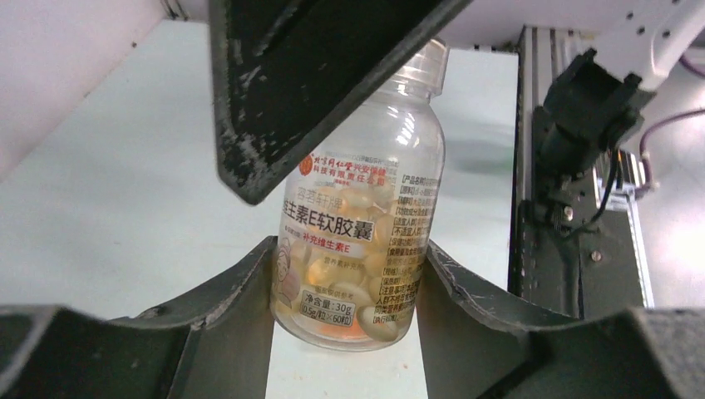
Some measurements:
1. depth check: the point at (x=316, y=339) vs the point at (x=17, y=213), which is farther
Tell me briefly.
The point at (x=17, y=213), by depth.
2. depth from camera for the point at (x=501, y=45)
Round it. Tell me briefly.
Estimated at 0.67 meters.
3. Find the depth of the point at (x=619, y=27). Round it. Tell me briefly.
0.33 meters from the camera.
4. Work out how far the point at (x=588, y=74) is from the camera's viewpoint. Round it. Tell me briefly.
Looks like 0.35 meters.
